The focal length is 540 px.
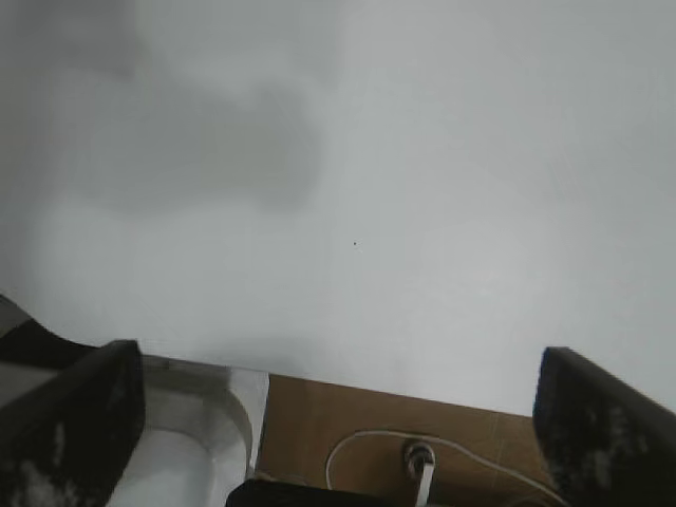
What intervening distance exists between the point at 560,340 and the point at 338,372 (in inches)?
4.60

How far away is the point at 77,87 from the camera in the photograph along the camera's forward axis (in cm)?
27.3

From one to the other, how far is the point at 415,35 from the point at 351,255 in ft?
0.38

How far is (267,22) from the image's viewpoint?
0.27m

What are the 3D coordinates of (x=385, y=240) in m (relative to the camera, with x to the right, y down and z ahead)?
(0.023, -0.001, 0.281)

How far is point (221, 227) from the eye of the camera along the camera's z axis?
27.8 centimetres

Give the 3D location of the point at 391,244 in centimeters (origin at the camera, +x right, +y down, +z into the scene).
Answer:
(2.6, 0.1, 28.1)

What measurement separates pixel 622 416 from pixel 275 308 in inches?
8.14

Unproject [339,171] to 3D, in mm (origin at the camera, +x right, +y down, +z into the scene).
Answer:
(-1, -36, 279)

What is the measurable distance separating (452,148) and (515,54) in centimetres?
5.7

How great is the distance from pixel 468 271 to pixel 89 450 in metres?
0.22

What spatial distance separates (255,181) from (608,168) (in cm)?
18.3

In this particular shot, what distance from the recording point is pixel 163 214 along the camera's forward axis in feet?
0.91

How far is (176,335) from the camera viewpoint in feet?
0.92

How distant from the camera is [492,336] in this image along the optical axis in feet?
0.93

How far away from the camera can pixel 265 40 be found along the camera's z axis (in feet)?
0.90

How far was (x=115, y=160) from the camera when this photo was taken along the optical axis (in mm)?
275

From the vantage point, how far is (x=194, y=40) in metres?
0.27
